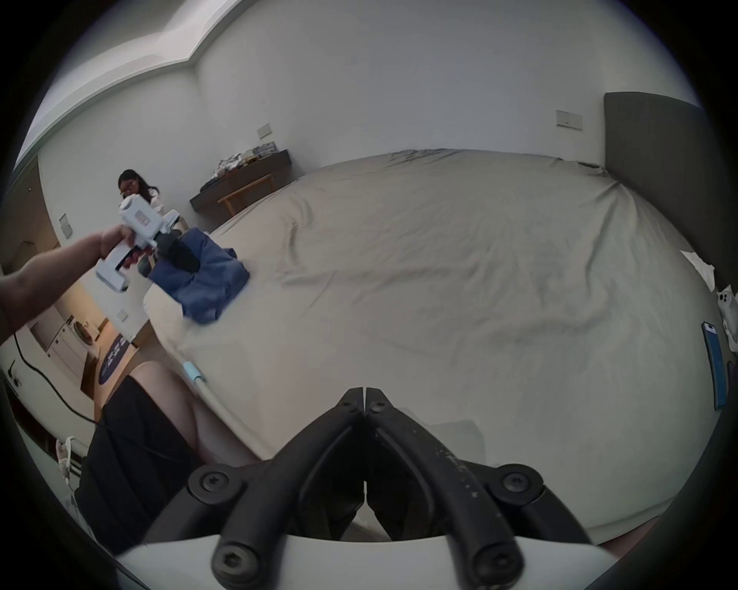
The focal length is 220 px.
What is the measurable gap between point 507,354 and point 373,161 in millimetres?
1254

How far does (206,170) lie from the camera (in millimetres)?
1588

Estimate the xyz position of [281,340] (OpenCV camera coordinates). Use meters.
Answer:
(-0.110, 0.056, 0.255)

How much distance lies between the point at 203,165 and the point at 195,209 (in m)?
0.488

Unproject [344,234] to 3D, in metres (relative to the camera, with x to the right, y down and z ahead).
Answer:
(-0.049, -0.124, 0.430)

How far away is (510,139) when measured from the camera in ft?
2.790

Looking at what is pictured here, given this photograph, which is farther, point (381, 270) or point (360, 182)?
point (360, 182)

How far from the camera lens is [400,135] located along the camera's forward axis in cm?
111.7

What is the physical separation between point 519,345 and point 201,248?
56.5 centimetres

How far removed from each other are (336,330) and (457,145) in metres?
1.336

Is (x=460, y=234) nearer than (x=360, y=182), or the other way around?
(x=460, y=234)

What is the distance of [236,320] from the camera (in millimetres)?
306

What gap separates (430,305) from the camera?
9.59 inches

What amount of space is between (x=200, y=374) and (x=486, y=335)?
360 mm

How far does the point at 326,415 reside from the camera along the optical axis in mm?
79

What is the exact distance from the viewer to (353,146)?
4.209 ft

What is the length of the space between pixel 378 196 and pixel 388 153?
3.068 ft

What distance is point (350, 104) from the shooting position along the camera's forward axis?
105.7 centimetres

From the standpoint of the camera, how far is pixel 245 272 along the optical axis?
1.284ft

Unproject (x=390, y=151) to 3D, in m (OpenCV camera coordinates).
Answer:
(0.138, -0.944, 1.226)

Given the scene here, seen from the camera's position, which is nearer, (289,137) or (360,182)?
(360,182)

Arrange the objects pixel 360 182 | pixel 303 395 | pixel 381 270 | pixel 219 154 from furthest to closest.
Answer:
1. pixel 219 154
2. pixel 360 182
3. pixel 381 270
4. pixel 303 395

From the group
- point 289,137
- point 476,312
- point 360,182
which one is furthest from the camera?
point 289,137
